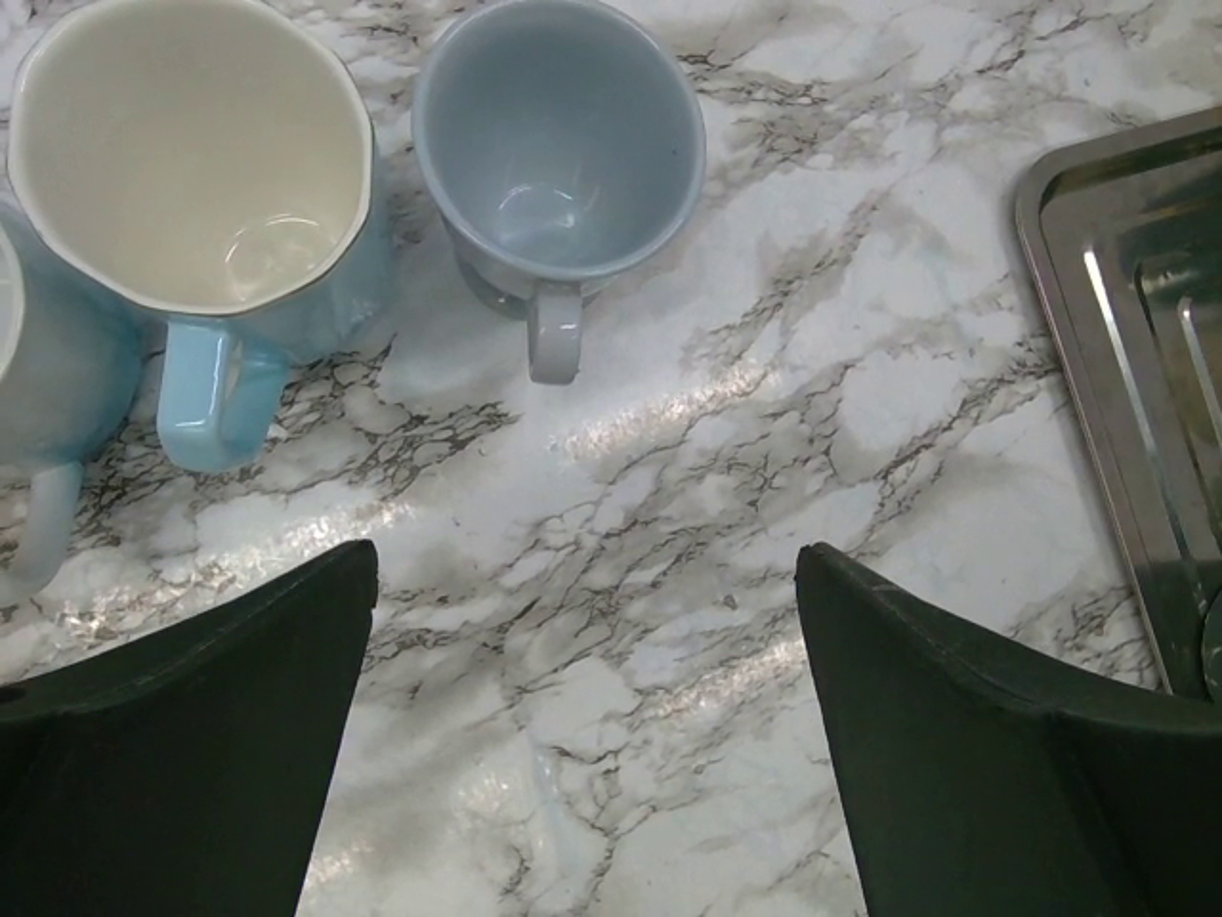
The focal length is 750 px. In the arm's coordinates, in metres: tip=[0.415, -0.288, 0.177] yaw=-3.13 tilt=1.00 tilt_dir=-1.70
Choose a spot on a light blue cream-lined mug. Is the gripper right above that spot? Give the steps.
Light blue cream-lined mug: at (193, 153)
Spot straight below the gripper: (516, 557)
Gap right in the picture ≈ -0.103 m
Gap up in the picture ≈ 0.119 m
Picture right, in the arm's axes = (cos(yaw), sin(yaw)) = (cos(-3.13), sin(-3.13)) = (-1.000, -0.012)
Picture up, in the arm's axes = (-sin(yaw), cos(yaw)) = (0.012, -1.000)
Move = gap right · picture right + gap up · picture up = -0.103 · (-1.000, -0.012) + 0.119 · (0.012, -1.000) = (0.104, -0.118) m
Goal = tip + move = (0.415, -0.288) + (0.104, -0.118) = (0.519, -0.406) m
Length of the move = √(0.104² + (-0.118)²) = 0.157 m
Lined up (within 0.02 m)? 0.157 ≥ 0.02, so no
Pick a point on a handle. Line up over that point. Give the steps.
Handle: at (222, 381)
Spot straight below the gripper: (516, 557)
Gap right in the picture ≈ -0.084 m
Gap up in the picture ≈ 0.046 m
Picture right, in the arm's axes = (cos(yaw), sin(yaw)) = (cos(-3.13), sin(-3.13)) = (-1.000, -0.012)
Picture up, in the arm's axes = (-sin(yaw), cos(yaw)) = (0.012, -1.000)
Move = gap right · picture right + gap up · picture up = -0.084 · (-1.000, -0.012) + 0.046 · (0.012, -1.000) = (0.085, -0.045) m
Goal = tip + move = (0.415, -0.288) + (0.085, -0.045) = (0.500, -0.333) m
Length of the move = √(0.085² + (-0.045)²) = 0.096 m
Lined up to begin with (within 0.02 m)? 0.096 ≥ 0.02, so no
